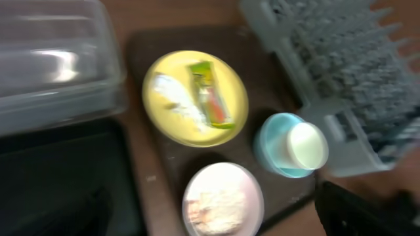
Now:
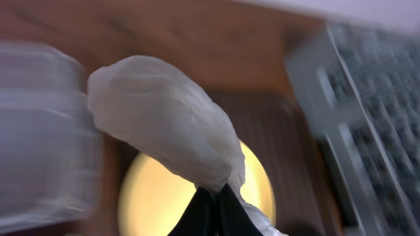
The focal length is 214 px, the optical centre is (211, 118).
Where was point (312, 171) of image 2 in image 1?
[269, 76]
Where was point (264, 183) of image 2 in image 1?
[235, 84]
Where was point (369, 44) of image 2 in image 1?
out of view
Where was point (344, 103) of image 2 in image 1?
[281, 19]
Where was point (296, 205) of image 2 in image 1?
[261, 99]
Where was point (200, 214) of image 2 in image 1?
on the gripper
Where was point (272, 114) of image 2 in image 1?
[233, 41]
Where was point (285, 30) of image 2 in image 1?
out of view
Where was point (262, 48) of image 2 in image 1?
out of view
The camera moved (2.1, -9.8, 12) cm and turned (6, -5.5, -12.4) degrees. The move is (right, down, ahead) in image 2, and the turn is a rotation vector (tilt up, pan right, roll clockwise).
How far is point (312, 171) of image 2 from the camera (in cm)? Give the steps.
Same point in image 1: (269, 76)
Lens distortion: small
Corrected for the turn = (269, 76) rotated by (-6, 5.5, 12.4) degrees = (296, 114)
Shift in y = 114 − 171 = -57 px
Pixels from centre = 114 − 118 = -4 px
Depth = (focal length × move down − pixels from centre × move ahead) / shift = (214 × (-9.8) − (-4) × 12) / (-57) = (-2097.2 − (-48)) / (-57) = -2049.2 / (-57) = 36.0 cm
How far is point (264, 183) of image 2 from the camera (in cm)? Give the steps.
Same point in image 1: (235, 84)
Lens distortion: small
Corrected for the turn = (235, 84) rotated by (-6, 5.5, 12.4) degrees = (260, 114)
Shift in y = 114 − 183 = -69 px
Pixels from centre = 114 − 118 = -4 px
Depth = (focal length × move down − pixels from centre × move ahead) / shift = (214 × (-9.8) − (-4) × 12) / (-69) = (-2097.2 − (-48)) / (-69) = -2049.2 / (-69) = 29.7 cm
